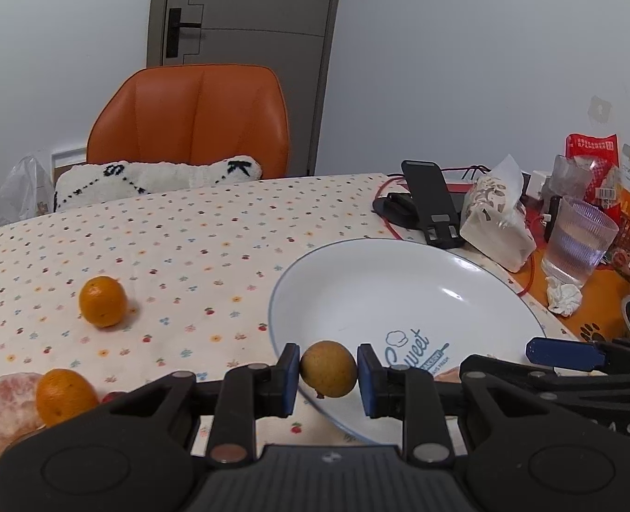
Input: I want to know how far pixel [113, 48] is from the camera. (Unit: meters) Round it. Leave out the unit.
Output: 1.12
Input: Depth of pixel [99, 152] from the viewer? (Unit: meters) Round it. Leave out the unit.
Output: 0.64
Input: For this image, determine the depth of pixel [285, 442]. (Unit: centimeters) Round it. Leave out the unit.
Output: 18
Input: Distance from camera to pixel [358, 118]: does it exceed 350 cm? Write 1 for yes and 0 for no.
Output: 0
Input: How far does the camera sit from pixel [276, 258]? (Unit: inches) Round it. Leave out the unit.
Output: 13
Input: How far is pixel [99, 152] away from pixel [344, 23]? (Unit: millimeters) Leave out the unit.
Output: 1306
